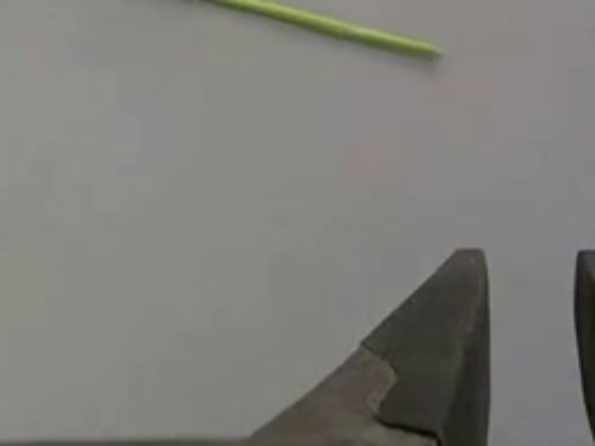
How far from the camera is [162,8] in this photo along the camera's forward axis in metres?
0.28

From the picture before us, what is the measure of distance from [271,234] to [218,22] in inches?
3.18

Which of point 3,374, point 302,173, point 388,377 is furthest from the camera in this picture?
point 302,173

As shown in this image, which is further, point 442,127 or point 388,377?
point 442,127

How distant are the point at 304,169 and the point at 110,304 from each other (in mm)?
73

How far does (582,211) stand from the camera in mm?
273

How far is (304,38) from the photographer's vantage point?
0.28 meters

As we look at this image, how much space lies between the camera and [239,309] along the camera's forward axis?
0.810 feet

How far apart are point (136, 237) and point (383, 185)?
82 millimetres

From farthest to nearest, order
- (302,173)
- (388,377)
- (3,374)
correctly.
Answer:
1. (302,173)
2. (3,374)
3. (388,377)

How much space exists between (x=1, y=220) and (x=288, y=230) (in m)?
0.08

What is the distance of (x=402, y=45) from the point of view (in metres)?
0.28

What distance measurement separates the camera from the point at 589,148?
0.28 metres

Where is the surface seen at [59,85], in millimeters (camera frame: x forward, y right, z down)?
(262, -75, -45)

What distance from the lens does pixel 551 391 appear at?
24.9 centimetres

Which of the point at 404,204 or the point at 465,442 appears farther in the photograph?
the point at 404,204

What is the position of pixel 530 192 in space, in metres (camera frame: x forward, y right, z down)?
(0.272, 0.087, -0.011)

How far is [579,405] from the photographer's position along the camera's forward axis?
0.818 ft

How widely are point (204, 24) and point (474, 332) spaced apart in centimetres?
21.9

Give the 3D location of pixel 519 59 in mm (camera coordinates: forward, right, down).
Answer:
(290, 88, -65)

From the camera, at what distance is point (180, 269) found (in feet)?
0.82

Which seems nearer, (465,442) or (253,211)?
(465,442)

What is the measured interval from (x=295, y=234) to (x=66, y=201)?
0.229 feet
